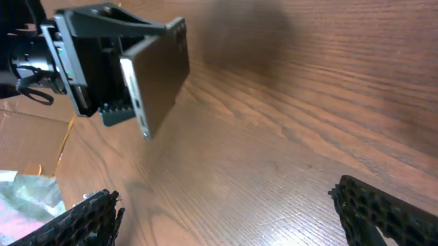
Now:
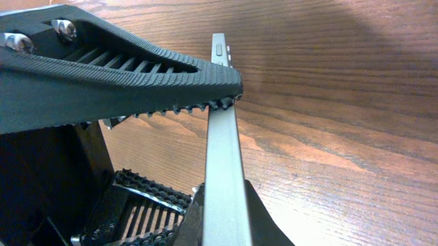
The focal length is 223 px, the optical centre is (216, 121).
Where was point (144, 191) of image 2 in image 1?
moved
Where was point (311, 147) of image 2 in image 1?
[329, 145]
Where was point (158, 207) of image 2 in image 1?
moved
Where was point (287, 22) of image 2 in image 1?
[337, 22]
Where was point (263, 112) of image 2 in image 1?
[295, 105]
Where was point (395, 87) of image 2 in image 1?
[429, 103]
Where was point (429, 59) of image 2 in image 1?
out of view
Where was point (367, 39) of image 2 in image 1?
[413, 51]
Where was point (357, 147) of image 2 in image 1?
[373, 153]
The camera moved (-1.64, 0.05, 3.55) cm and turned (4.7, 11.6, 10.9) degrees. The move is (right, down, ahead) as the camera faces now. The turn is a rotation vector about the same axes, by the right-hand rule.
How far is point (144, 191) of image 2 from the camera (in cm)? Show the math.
In image 1: it moved, so can't triangulate
Estimated depth ≈ 13.7 cm
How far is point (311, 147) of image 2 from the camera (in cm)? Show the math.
In image 1: (329, 145)
Lens distortion: small
Corrected for the turn = (329, 145) rotated by (-4.7, -11.6, -10.9) degrees = (282, 145)
Shift in x = 282 − 311 = -29 px
Pixels from centre = 282 − 216 = 66 px
Depth = (focal length × move right − pixels from centre × move ahead) / shift = (223 × (-1.64) − 66 × 3.55) / (-29) = (-365.72 − 234.3) / (-29) = -600.02 / (-29) = 20.7 cm
